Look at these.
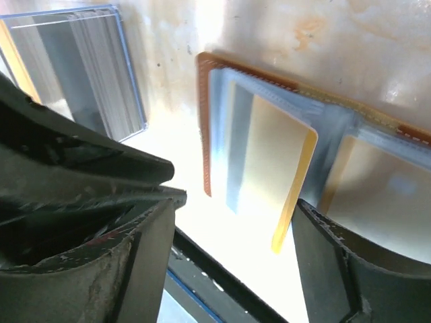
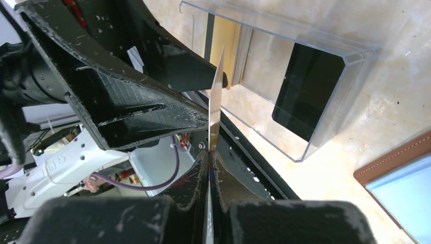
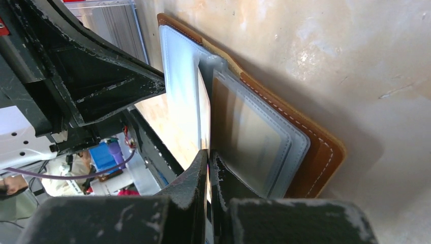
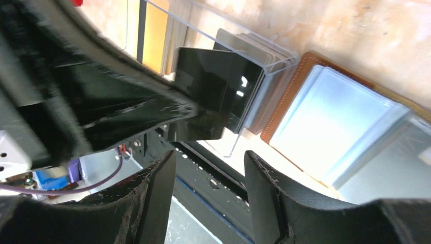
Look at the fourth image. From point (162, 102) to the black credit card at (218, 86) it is 45 mm.
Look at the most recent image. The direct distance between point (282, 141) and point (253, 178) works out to 122 mm.
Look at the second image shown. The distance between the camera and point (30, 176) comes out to 358 mm.
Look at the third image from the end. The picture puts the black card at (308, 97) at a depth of 193 mm.
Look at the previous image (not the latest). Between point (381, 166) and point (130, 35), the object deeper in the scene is point (130, 35).
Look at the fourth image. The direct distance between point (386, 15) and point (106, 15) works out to 378 mm.
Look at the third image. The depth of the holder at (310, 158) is 93 mm.
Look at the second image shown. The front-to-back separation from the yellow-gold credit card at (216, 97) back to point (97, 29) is 38 mm.
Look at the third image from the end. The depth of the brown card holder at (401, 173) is 175 mm.
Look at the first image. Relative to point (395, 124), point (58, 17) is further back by 68 mm.
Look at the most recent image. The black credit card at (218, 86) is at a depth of 172 mm.
